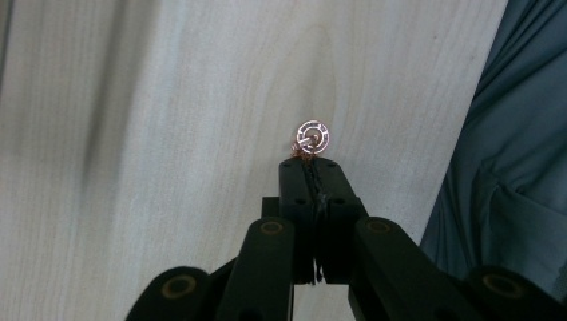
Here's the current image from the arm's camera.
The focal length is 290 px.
Quick check: how far is pixel 433,55 from pixel 20,177?
A. 50 centimeters
B. 16 centimeters
C. 87 centimeters
D. 29 centimeters
Answer:
B
Is pixel 491,88 out past 8 centimeters from the camera?
A. No
B. Yes
Answer:
B
What's the depth to pixel 100,23?
A. 21 centimeters
B. 10 centimeters
Answer:
B
Say whether pixel 66,306 is located less than 17 centimeters from the camera that shot this.
A. Yes
B. No
Answer:
A
At what distance from the camera does pixel 391,27 appear?
A. 5 centimeters
B. 48 centimeters
C. 22 centimeters
D. 10 centimeters
Answer:
D
